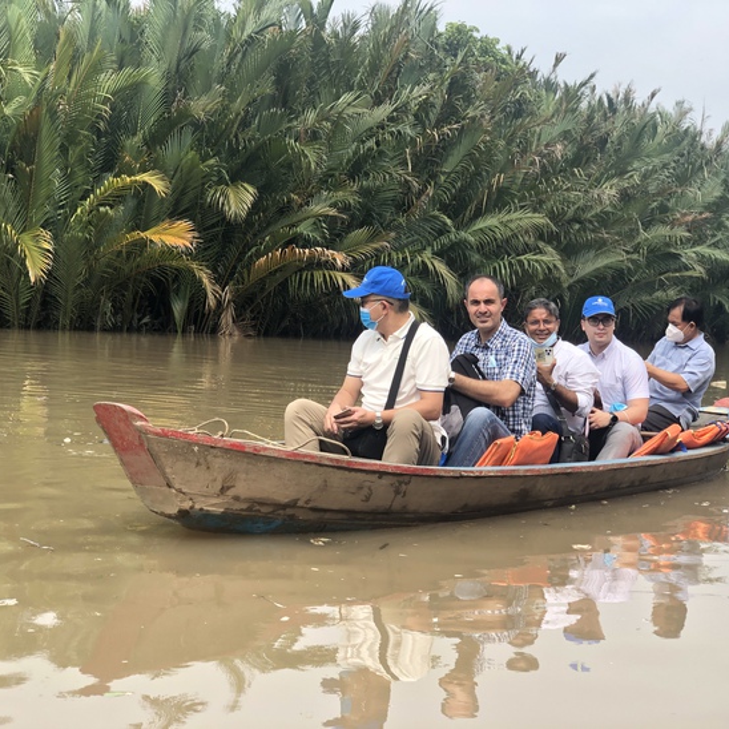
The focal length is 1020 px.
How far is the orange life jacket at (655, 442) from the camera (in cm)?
671.9
